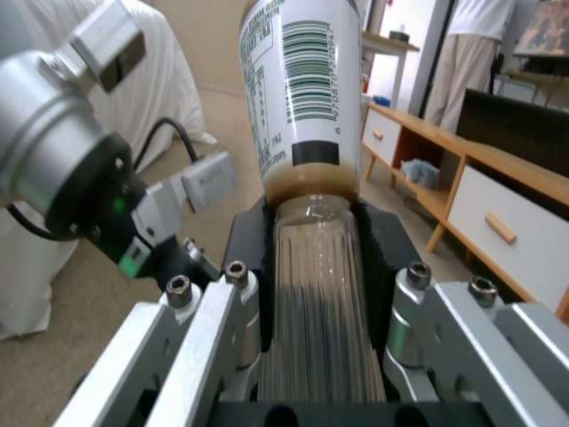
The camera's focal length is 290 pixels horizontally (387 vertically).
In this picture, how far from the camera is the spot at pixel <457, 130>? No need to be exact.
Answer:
1.60 m
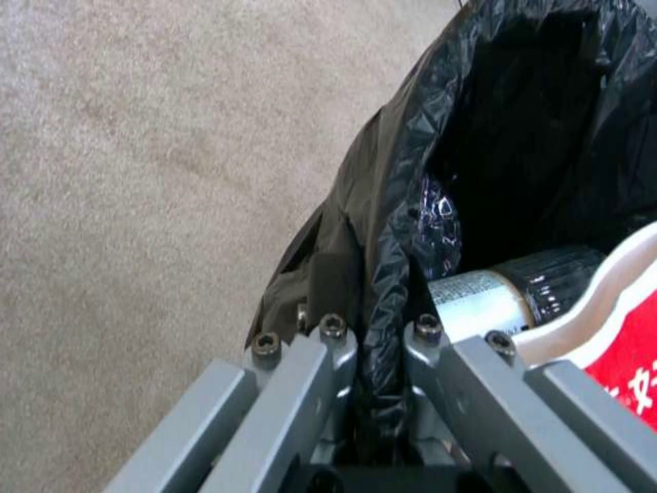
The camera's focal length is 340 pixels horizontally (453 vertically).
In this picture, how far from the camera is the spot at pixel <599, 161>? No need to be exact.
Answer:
0.17 m
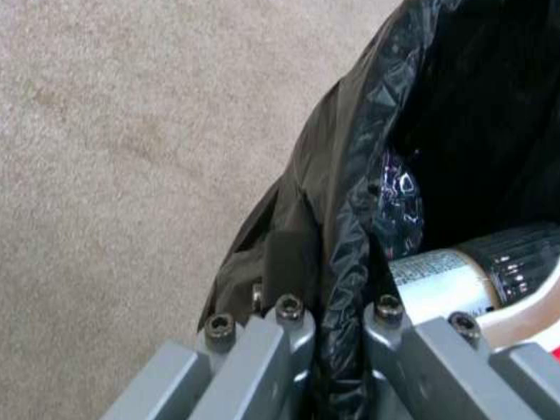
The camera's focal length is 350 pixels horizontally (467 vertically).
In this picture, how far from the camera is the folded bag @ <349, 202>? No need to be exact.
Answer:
0.11 m
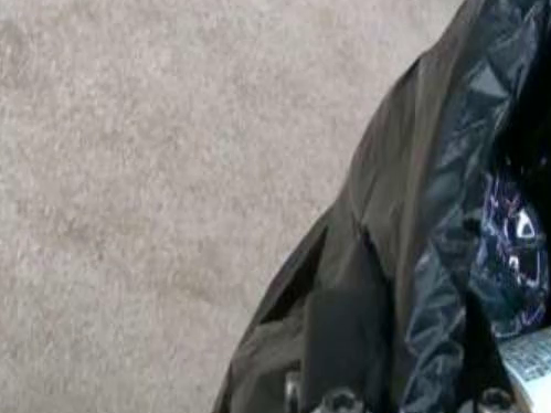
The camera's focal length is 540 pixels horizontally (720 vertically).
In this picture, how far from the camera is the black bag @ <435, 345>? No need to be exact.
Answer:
0.10 m
